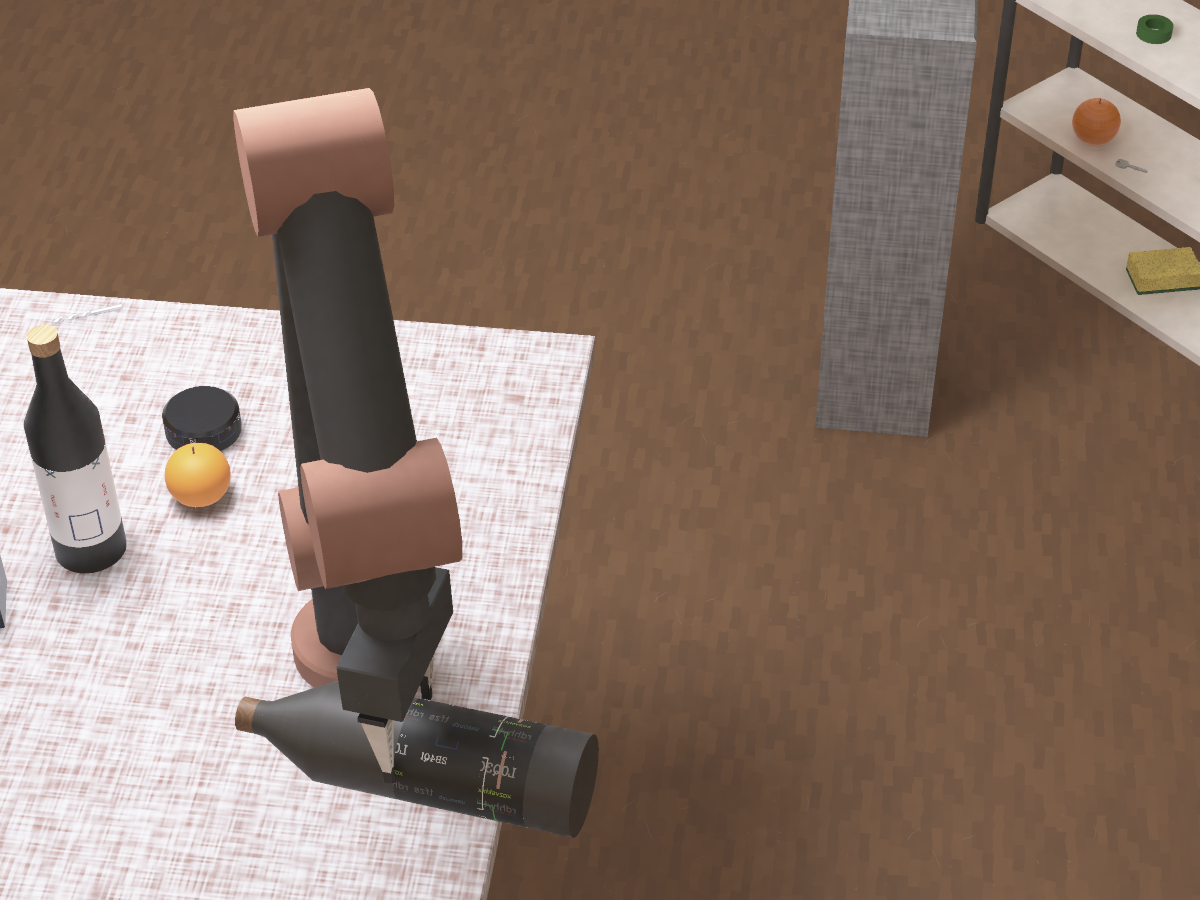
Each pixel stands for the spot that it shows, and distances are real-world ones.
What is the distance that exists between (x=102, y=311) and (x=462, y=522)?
56.1 centimetres

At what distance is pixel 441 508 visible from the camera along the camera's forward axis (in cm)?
176.8

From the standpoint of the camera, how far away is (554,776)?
192.4 cm

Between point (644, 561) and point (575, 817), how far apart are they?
5.160 feet

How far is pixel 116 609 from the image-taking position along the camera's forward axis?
2.421 meters

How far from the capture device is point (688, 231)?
4086mm

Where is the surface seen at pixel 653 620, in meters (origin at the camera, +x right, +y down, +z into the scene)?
(0.079, 0.251, 3.429)

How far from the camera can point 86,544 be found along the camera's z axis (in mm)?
2428

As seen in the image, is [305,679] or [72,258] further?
[72,258]

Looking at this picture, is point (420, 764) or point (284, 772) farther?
point (284, 772)

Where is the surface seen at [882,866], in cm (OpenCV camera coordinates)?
(37.7, 55.5, 311.0)

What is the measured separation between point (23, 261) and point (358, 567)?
2.446 meters

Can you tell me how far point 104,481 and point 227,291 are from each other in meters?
1.616

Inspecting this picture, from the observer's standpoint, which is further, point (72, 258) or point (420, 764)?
point (72, 258)

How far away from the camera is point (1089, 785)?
126.16 inches

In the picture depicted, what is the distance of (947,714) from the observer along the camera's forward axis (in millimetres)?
3297

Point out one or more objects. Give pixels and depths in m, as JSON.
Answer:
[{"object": "bottle", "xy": [439, 757], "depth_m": 1.946}]

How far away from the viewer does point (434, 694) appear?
2335 millimetres
